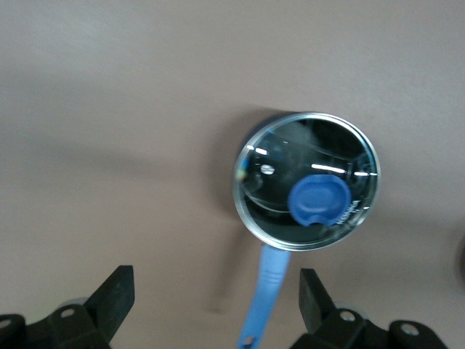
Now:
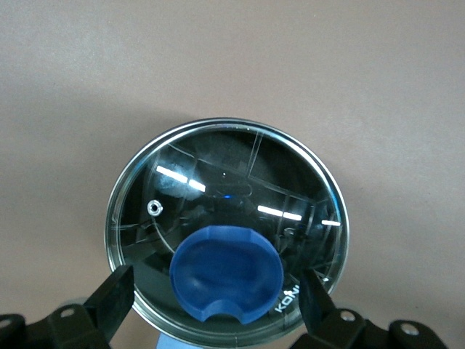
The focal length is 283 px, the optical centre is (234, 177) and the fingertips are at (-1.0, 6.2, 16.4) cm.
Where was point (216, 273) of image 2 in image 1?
[314, 200]
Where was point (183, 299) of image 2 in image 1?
[296, 216]
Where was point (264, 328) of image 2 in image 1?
[335, 233]
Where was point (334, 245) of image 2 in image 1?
[369, 182]
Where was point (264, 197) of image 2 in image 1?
[317, 158]
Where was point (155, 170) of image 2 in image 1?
[261, 148]
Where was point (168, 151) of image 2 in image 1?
[269, 135]
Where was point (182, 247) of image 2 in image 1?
[294, 188]
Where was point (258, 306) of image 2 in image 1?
[335, 216]
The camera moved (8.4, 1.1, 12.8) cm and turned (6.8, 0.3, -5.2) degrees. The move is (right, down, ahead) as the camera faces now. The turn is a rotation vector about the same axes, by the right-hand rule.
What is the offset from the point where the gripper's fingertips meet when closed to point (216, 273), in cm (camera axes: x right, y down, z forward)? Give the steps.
Same point in image 1: (314, 200)
Lens distortion: small
Corrected for the turn = (314, 200) rotated by (-6.8, -0.3, 5.2) degrees = (310, 241)
Parallax in x = 310 − 216 = 94 px
Pixels from centre = 310 − 234 = 76 px
Depth = (focal length × move right − pixels from centre × move ahead) ÷ parallax = (283 × 8.4 − 76 × 12.8) ÷ 94 = (2377.2 − 972.8) ÷ 94 = 1404.4 ÷ 94 = 14.9 cm
Right of the camera = (x − centre x) × depth ÷ focal length = (216 − 234) × 14.9 ÷ 283 = -0.9 cm
Down from the camera = (y − centre y) × depth ÷ focal length = (273 − 177) × 14.9 ÷ 283 = 5.1 cm
Offset = (right, down, depth) − fingertips = (-0.9, 5.1, 14.9) − (-1.0, 6.2, 16.4) = (0.1, -1.1, -1.5) cm
Between the fingers? maybe
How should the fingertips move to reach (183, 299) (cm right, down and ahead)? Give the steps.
Same point in image 1: (296, 216)
Lens distortion: small
Corrected for the turn = (296, 216) rotated by (-6.8, -0.3, 5.2) degrees = (291, 256)
Parallax in x = 291 − 183 = 108 px
Pixels from centre = 291 − 234 = 57 px
Depth = (focal length × move right − pixels from centre × move ahead) ÷ parallax = (283 × 8.4 − 57 × 12.8) ÷ 108 = (2377.2 − 729.6) ÷ 108 = 1647.6 ÷ 108 = 15.3 cm
Right of the camera = (x − centre x) × depth ÷ focal length = (183 − 234) × 15.3 ÷ 283 = -2.8 cm
Down from the camera = (y − centre y) × depth ÷ focal length = (299 − 177) × 15.3 ÷ 283 = 6.6 cm
Offset = (right, down, depth) − fingertips = (-2.8, 6.6, 15.3) − (-1.0, 6.2, 16.4) = (-1.8, 0.4, -1.1) cm
Between the fingers? yes
